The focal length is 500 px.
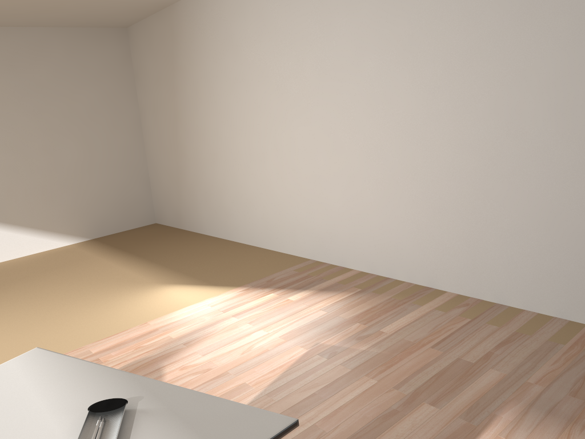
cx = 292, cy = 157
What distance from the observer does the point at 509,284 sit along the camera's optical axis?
301 cm

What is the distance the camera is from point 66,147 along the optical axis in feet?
20.1

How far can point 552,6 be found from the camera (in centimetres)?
259

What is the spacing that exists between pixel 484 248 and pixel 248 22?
9.22 feet

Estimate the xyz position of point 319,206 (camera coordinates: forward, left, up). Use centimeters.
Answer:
(423, -22, -41)

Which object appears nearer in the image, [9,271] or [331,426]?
[331,426]

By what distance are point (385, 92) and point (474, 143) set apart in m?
0.75

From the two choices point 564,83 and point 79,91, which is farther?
point 79,91

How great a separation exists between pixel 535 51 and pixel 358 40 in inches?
50.1

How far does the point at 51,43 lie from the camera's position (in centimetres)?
603

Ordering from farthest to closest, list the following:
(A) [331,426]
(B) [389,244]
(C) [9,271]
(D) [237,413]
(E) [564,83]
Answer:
(C) [9,271] → (B) [389,244] → (E) [564,83] → (A) [331,426] → (D) [237,413]

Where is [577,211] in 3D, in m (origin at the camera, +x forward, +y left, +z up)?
(2.65, -1.50, -0.29)

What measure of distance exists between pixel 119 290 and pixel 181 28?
113 inches

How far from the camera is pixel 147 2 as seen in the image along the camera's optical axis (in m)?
5.35

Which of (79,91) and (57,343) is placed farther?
(79,91)

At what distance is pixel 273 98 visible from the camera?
4466mm

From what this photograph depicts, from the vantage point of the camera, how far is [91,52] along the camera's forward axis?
6.32 metres

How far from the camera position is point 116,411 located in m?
1.15

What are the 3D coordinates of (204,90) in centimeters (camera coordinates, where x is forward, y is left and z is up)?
(535, 93, 71)

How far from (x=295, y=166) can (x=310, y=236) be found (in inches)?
24.8

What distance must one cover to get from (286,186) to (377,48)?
159cm

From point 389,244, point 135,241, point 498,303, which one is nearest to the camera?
point 498,303

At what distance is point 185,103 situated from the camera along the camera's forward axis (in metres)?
5.71
